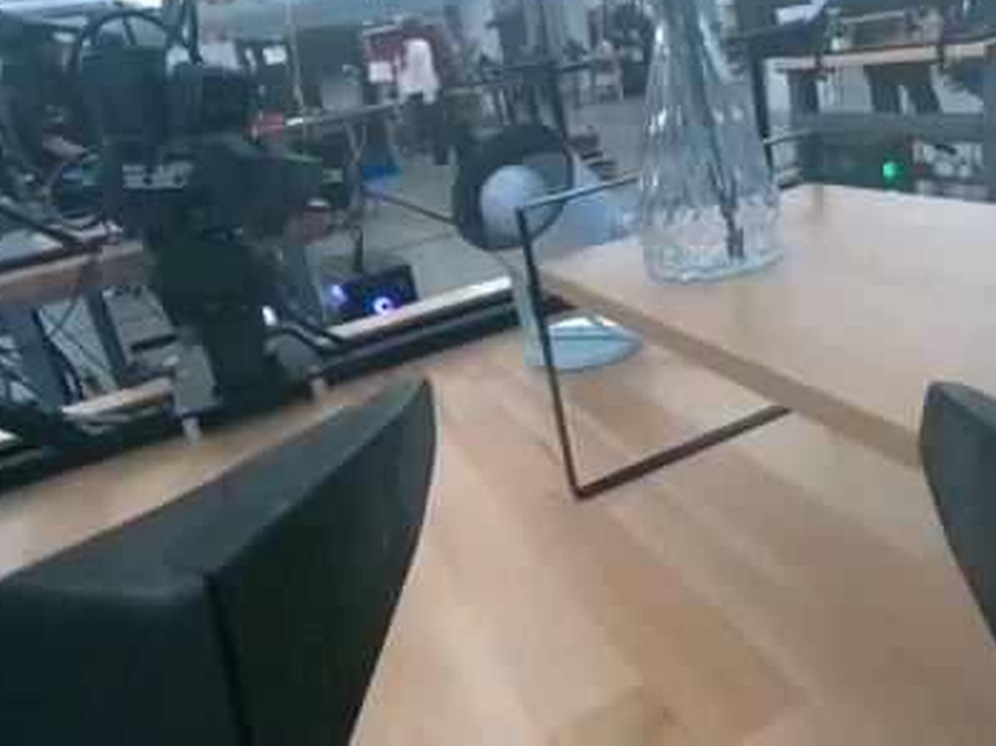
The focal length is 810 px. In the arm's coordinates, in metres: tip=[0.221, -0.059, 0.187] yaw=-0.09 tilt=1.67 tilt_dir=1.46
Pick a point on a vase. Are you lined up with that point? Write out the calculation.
Vase: at (706, 181)
Going straight down, the gripper lands: below the picture
Offset right in the picture ≈ 0.034 m
Offset up in the picture ≈ 0.263 m
Picture right, in the arm's axes = (cos(yaw), sin(yaw)) = (cos(-0.09), sin(-0.09)) = (0.996, -0.090)
Picture up, in the arm's axes = (-sin(yaw), cos(yaw)) = (0.090, 0.996)
Move = offset right × picture right + offset up × picture up = 0.034 × (0.996, -0.090) + 0.263 × (0.090, 0.996) = (0.058, 0.259) m
New position = tip + move = (0.221, -0.059) + (0.058, 0.259) = (0.279, 0.200) m
Distance to move = √(0.058² + 0.259²) = 0.265 m
Lined up (within 0.02 m)? 0.265 ≥ 0.02, so no
